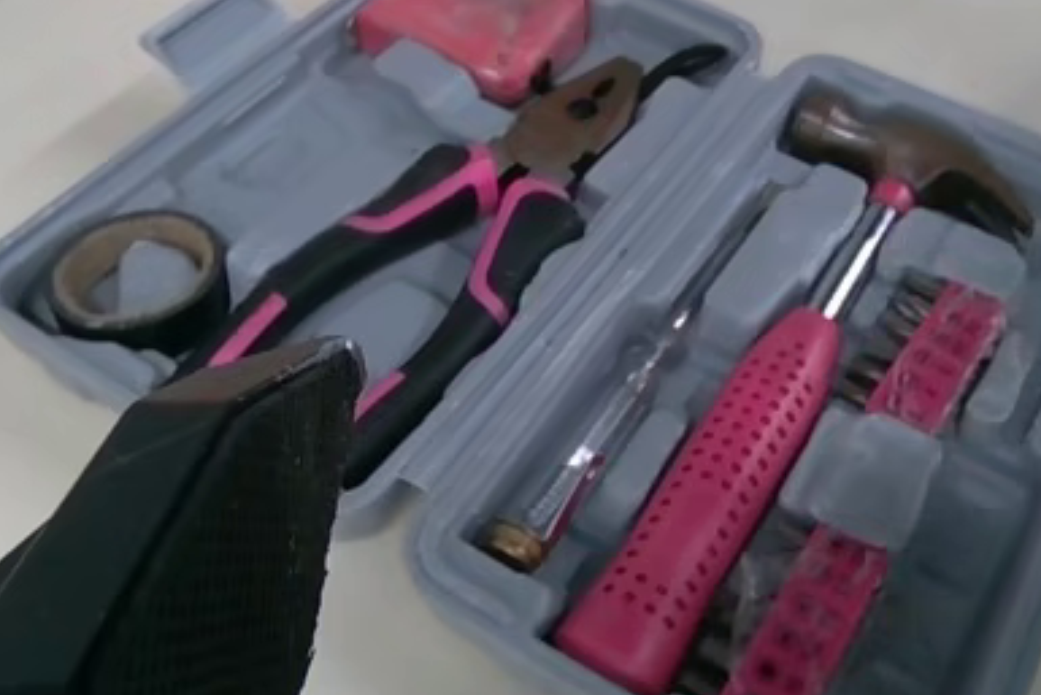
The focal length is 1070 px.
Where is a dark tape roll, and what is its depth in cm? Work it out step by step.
Location: (174, 325)
Opposite edges: (55, 261), (227, 293)
Size in pixels = √((227 - 55)² + (293 - 261)²) = 175 px
Actual size ≈ 4.5 cm
Distance from the camera = focal length · actual size / size in pixels = 1070 · 4.5 / 175 = 27.5 cm
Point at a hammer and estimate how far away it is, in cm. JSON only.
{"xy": [636, 617], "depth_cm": 21.3}
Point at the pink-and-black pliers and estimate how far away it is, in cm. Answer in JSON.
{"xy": [509, 182], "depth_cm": 29.5}
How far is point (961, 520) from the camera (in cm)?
24.3
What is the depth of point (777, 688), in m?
0.207
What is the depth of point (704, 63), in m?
0.330
